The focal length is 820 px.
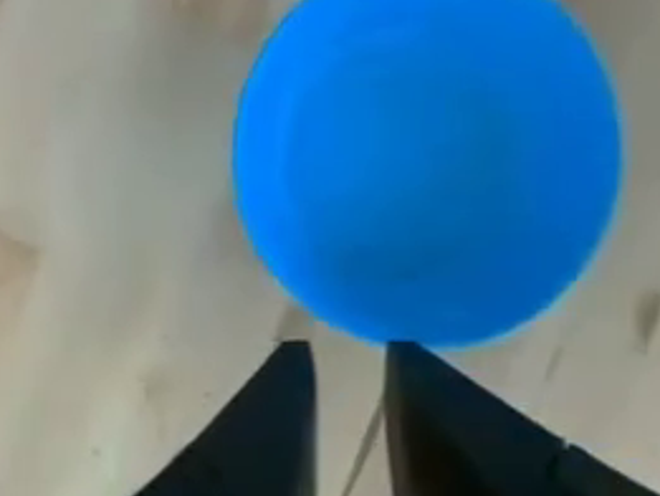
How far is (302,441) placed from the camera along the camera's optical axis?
0.256 ft

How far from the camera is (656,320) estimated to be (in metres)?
0.311

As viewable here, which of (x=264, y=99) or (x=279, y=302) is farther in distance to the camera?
(x=279, y=302)

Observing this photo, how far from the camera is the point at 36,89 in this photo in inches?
11.12

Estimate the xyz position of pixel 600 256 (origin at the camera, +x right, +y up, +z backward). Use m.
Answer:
(0.099, -0.003, -0.308)

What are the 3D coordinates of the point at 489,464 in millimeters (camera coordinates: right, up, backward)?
(14, -19, -74)

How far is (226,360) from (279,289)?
32 mm

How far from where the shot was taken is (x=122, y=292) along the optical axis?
0.289 metres

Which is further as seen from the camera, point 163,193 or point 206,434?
point 163,193

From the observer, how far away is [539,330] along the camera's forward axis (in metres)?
0.307

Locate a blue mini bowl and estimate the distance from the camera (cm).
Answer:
(426, 150), 29.3 cm

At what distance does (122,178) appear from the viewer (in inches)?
11.30

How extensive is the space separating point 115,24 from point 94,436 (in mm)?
146

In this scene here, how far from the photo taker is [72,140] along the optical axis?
0.933 ft

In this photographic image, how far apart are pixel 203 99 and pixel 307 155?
0.137 ft

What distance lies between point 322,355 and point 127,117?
109 millimetres

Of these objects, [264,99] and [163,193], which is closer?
[264,99]

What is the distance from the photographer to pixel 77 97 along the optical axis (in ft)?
0.932
